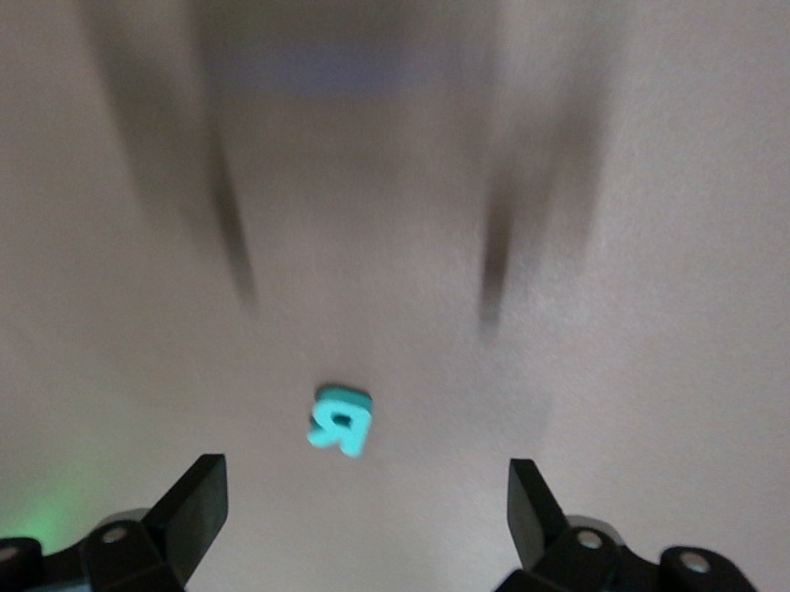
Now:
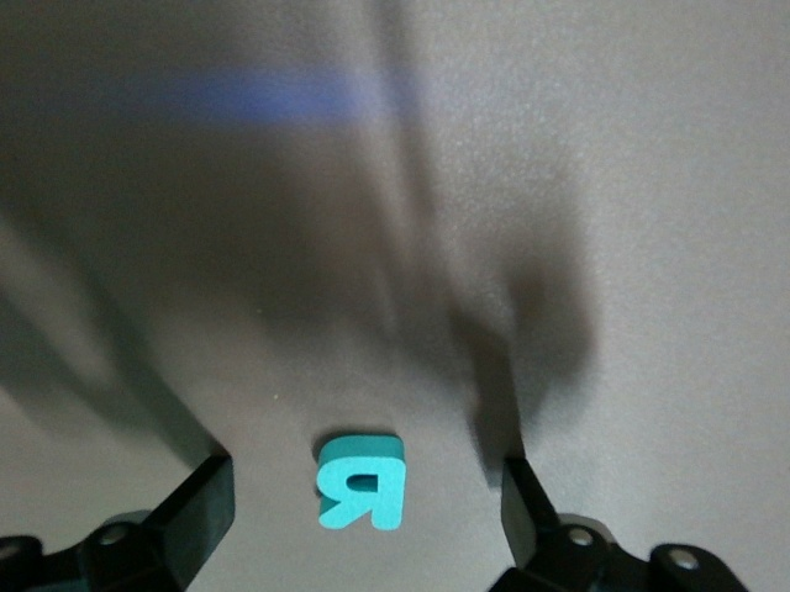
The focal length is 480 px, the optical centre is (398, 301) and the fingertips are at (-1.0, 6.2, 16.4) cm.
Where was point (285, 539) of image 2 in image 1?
[281, 443]
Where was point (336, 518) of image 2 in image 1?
[319, 439]
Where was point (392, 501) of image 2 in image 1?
[357, 438]
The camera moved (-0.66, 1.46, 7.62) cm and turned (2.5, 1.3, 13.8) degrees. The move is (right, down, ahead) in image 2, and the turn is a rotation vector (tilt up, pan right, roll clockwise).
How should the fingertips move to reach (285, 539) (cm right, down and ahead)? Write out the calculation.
In image 1: (281, 443)
Lens distortion: small
Corrected for the turn = (281, 443) rotated by (-2.5, -1.3, -13.8) degrees = (308, 492)
Parallax in y = 492 - 539 = -47 px
Pixels from centre = 492 - 301 = 191 px
Depth = (focal length × move down - pixels from centre × move ahead) / parallax = (480 × 1.46 - 191 × 7.62) / (-47) = (700.8 - 1455.42) / (-47) = -754.62 / (-47) = 16.1 cm
Right of the camera = (x - centre x) × depth / focal length = (285 - 398) × 16.1 / 480 = -3.8 cm
Down from the camera = (y - centre y) × depth / focal length = (539 - 301) × 16.1 / 480 = 8.0 cm
Offset = (right, down, depth) - fingertips = (-3.8, 8.0, 16.1) - (-1.0, 6.2, 16.4) = (-2.8, 1.8, -0.3) cm
Is that point where the fingertips would close? maybe
